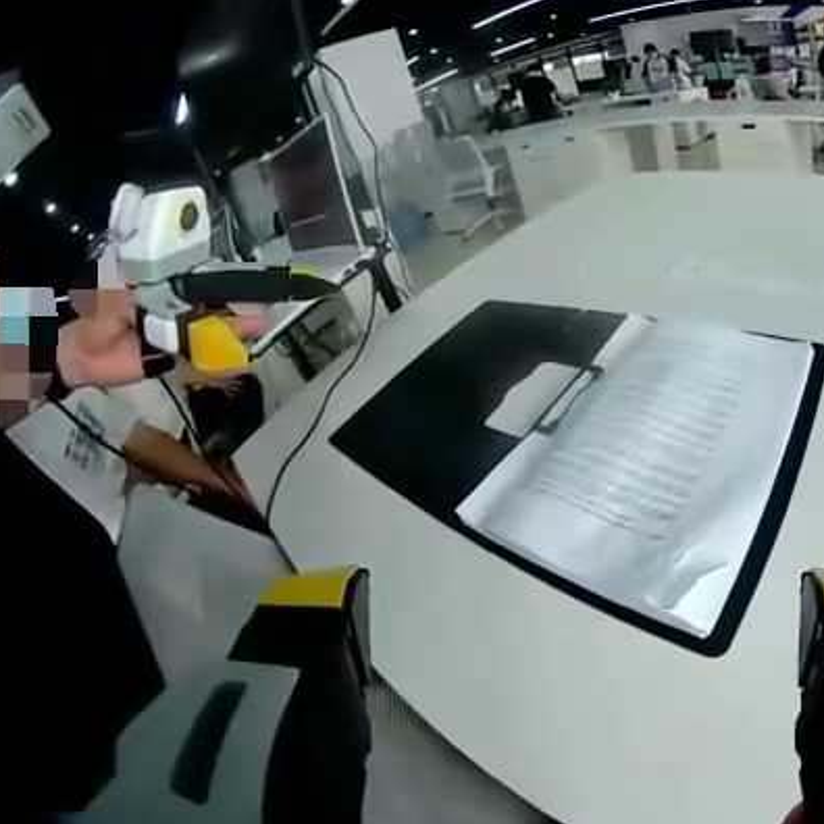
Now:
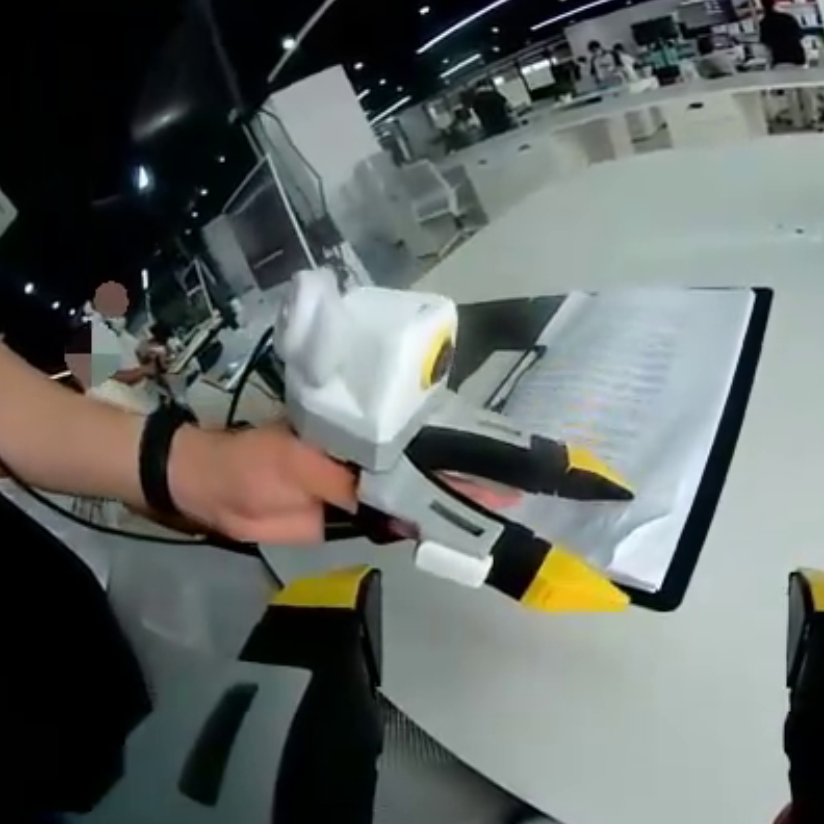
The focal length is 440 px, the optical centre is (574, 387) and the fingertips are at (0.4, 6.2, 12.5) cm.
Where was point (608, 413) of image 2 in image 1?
[669, 453]
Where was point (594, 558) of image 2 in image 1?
[652, 598]
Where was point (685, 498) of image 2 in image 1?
[740, 550]
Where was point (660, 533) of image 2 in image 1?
[716, 583]
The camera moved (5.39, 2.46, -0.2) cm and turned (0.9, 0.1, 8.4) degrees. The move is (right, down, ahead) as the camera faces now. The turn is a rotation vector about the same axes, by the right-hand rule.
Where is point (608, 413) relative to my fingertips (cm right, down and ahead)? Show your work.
Same point in image 1: (669, 453)
Lens distortion: small
With the camera's turn undone = (669, 453) rotated by (-0.9, -0.1, -8.4) degrees = (678, 445)
Parallax in x = 678 - 608 = 70 px
Pixels from centre = 678 - 574 = 104 px
Depth = (focal length * move right - pixels from centre * move ahead) / parallax = (440 * 5.39 - 104 * (-0.2)) / 70 = (2371.6 - (-20.8)) / 70 = 2392.4 / 70 = 34.2 cm
Right of the camera = (x - centre x) * depth / focal length = (608 - 574) * 34.2 / 440 = 2.6 cm
Down from the camera = (y - centre y) * depth / focal length = (413 - 387) * 34.2 / 440 = 2.0 cm
From the fingertips = (right, down, depth) - fingertips = (2.6, 2.0, 34.2) - (0.4, 6.2, 12.5) = (2.2, -4.2, 21.7) cm
Between the fingers? no
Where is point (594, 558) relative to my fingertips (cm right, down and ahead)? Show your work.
Same point in image 1: (652, 598)
Lens distortion: too large to triangulate
Estimated depth ~ 23.9 cm
Right of the camera ~ 1.1 cm
Down from the camera ~ 9.8 cm
From the fingertips = (right, down, depth) - fingertips = (1.1, 9.8, 23.9) - (0.4, 6.2, 12.5) = (0.7, 3.6, 11.4) cm
Between the fingers? no
